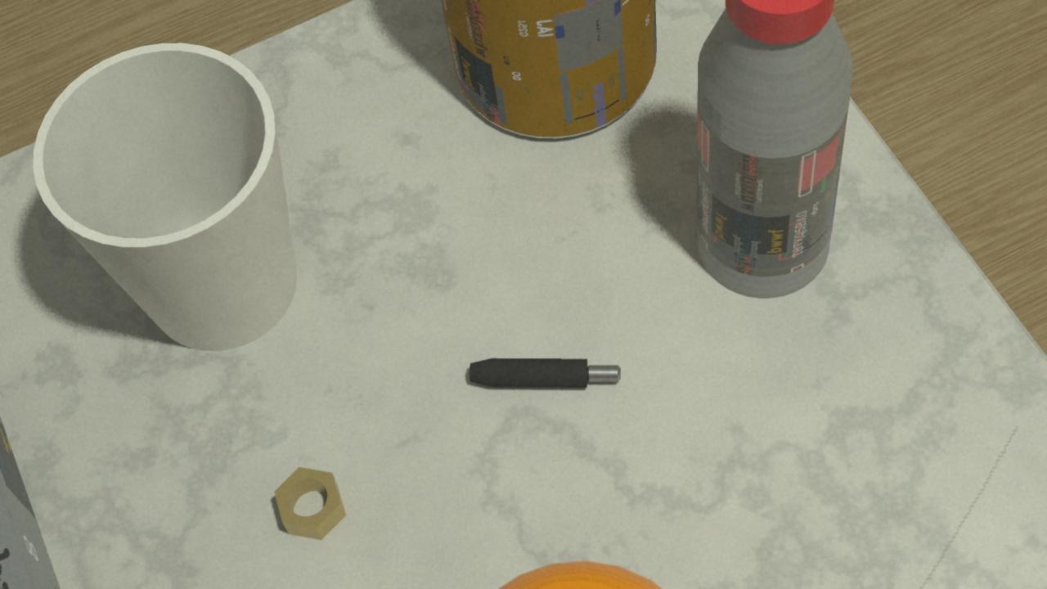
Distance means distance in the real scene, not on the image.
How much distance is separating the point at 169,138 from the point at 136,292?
0.06 m

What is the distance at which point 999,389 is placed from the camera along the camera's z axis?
1.830 ft

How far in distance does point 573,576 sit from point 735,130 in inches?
5.36

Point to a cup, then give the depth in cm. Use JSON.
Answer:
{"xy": [169, 175], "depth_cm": 58.6}

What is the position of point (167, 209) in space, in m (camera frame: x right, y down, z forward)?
(-0.122, -0.029, 0.596)

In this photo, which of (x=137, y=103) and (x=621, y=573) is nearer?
(x=621, y=573)

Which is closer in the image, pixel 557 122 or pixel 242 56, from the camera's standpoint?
pixel 557 122

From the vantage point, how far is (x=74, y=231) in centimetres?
51.2

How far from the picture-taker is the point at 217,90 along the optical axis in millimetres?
552

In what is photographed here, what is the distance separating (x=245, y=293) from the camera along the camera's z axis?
558 millimetres

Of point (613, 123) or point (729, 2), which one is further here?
point (613, 123)

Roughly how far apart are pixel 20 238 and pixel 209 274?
11.9cm

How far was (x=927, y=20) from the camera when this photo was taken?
1.37 metres

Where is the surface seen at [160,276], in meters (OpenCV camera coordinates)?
(-0.111, -0.006, 0.528)

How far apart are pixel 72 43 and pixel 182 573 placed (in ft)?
3.18

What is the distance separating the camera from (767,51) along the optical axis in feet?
1.57

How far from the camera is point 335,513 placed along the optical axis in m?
0.55

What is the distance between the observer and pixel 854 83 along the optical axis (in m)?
1.35
